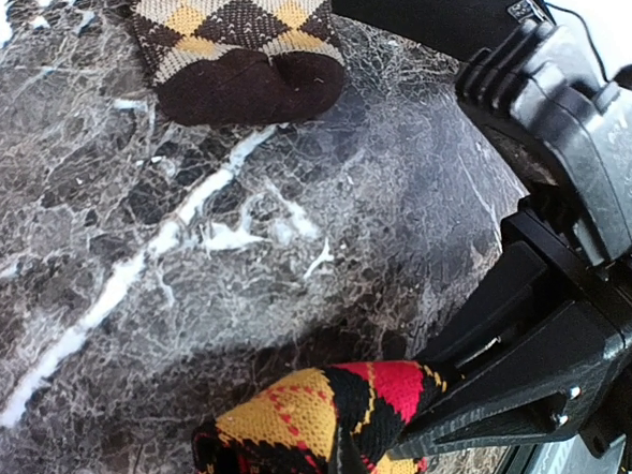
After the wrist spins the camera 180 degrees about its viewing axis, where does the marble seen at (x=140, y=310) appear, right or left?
right

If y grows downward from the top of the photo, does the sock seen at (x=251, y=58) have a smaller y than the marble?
yes

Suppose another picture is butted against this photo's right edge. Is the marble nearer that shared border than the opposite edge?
no

